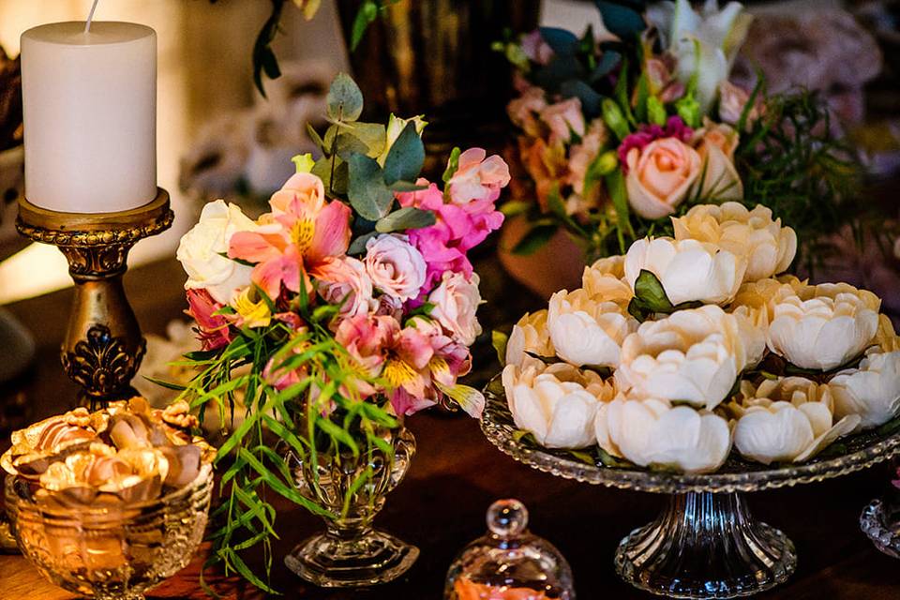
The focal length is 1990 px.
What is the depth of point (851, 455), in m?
0.956
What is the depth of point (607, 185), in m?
1.260
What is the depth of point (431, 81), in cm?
130.2
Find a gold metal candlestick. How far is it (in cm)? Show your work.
Position in the image: (98, 290)
Opposite edges: (95, 215), (106, 400)
Size in pixels = √((106 - 95)² + (400 - 215)²) = 185 px
Real size ≈ 9.8 cm
Depth = focal length · real size / size in pixels = 1990 · 9.8 / 185 = 105.4 cm
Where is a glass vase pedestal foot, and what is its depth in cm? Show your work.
Position in the image: (352, 559)
Opposite edges: (284, 562), (418, 556)
Size in pixels = √((418 - 284)² + (562 - 556)²) = 134 px
Real size ≈ 7.0 cm
Depth = focal length · real size / size in pixels = 1990 · 7.0 / 134 = 104.0 cm
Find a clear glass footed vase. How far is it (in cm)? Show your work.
Position in the image: (353, 516)
Opposite edges: (337, 587), (382, 431)
Size in pixels = √((382 - 337)² + (587 - 431)²) = 162 px
Real size ≈ 8.3 cm
Depth = focal length · real size / size in pixels = 1990 · 8.3 / 162 = 102.0 cm
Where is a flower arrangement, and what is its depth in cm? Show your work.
Position in the image: (335, 307)
Opposite edges: (215, 558), (425, 123)
Size in pixels = √((425 - 215)² + (558 - 123)²) = 483 px
Real size ≈ 23.4 cm
Depth = focal length · real size / size in pixels = 1990 · 23.4 / 483 = 96.4 cm
